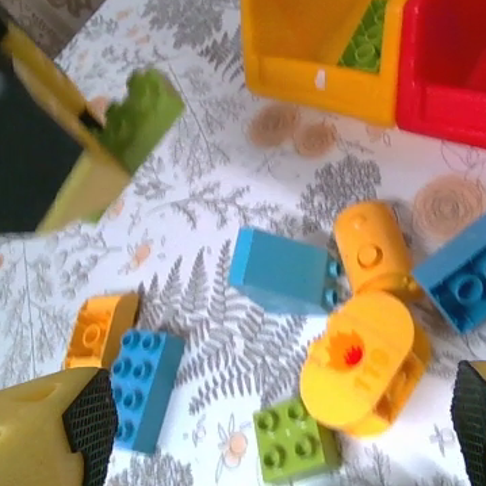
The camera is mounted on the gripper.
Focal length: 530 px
1. Quick check: is the small brick at (362, 38) left or right of the hand in the frame?
right
2. Hey, the gripper's getting a bit close to the yellow bin at (314, 14) — which way should it scoot sideways to line up?
right
